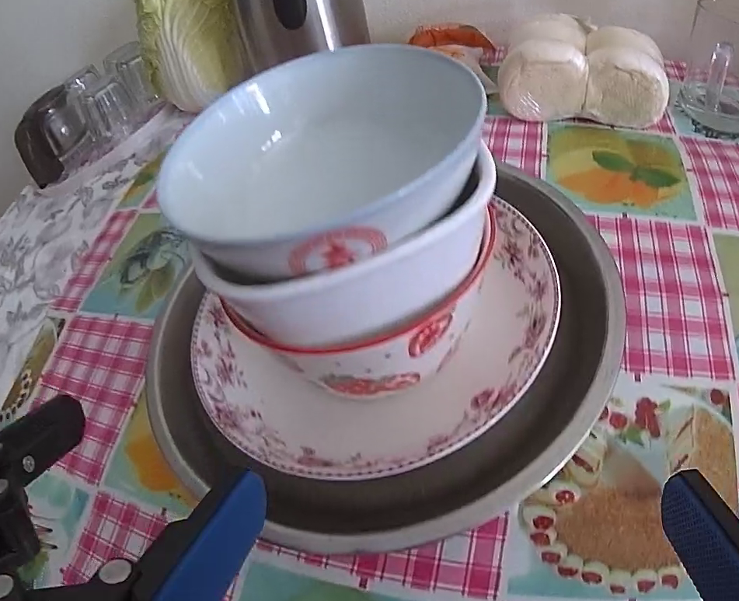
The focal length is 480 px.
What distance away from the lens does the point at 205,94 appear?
1.638 feet

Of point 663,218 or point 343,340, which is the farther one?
point 663,218

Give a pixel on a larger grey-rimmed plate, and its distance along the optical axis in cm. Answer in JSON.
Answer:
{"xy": [576, 326], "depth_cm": 18.9}

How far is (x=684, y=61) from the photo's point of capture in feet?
1.511

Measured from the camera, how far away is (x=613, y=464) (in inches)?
7.88

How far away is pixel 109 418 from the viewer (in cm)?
29.2

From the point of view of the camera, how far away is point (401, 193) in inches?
4.60

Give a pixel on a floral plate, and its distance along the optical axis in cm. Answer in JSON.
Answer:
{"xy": [506, 358], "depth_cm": 20.6}

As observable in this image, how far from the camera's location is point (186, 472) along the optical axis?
18.2 centimetres

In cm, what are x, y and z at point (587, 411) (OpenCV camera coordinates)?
(7.9, 4.1, 15.8)

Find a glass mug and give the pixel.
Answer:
(727, 66)

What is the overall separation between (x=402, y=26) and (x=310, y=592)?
2.018 ft

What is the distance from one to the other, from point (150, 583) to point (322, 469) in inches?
4.42

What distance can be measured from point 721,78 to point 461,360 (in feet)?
1.052

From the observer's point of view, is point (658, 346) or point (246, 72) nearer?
point (658, 346)

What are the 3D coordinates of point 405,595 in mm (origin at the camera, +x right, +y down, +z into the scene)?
(11, 133, 187)

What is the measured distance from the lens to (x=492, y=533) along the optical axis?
19.6 centimetres

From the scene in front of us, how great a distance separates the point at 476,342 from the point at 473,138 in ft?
0.390

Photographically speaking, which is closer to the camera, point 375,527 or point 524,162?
point 375,527

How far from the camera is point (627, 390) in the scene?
22.1 cm
